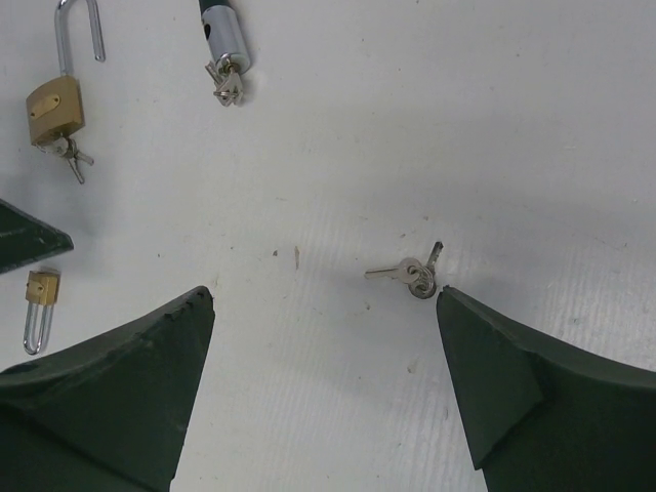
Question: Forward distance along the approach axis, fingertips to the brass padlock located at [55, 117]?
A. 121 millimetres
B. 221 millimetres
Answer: B

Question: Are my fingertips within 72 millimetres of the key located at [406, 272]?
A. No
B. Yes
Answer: A

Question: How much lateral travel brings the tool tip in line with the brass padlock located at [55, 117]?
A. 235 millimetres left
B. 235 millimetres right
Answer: A

